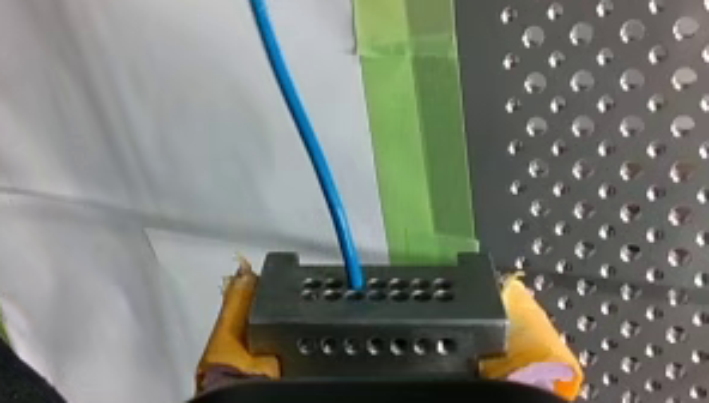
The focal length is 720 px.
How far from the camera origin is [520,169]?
33.7 centimetres

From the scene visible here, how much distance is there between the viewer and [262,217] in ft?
1.402

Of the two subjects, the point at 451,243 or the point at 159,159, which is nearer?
the point at 451,243

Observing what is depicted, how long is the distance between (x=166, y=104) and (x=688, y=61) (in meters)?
0.284

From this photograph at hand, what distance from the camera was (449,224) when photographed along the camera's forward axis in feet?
1.202

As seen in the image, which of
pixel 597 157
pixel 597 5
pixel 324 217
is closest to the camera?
pixel 597 5

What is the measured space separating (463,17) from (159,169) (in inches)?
8.96

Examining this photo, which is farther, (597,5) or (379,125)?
(379,125)

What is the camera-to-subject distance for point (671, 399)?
1.150ft

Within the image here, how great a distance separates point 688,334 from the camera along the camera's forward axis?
1.085ft

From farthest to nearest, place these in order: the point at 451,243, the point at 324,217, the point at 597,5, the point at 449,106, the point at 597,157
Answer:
the point at 324,217 → the point at 451,243 → the point at 449,106 → the point at 597,157 → the point at 597,5

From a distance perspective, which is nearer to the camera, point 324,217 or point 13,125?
point 324,217

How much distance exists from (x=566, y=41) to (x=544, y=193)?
0.070 m

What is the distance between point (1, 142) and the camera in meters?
0.526

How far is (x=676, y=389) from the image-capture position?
34.4 centimetres

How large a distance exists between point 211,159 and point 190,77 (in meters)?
0.049

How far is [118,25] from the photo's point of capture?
0.423m

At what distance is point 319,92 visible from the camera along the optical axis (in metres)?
0.373

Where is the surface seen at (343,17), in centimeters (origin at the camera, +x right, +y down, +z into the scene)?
(-0.5, -8.9, 35.0)

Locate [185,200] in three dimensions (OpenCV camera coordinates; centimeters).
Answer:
(-10.6, -0.1, 45.6)

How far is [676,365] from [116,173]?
1.163ft

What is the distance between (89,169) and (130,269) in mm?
76

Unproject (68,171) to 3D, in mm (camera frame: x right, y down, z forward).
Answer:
(-198, -21, 504)
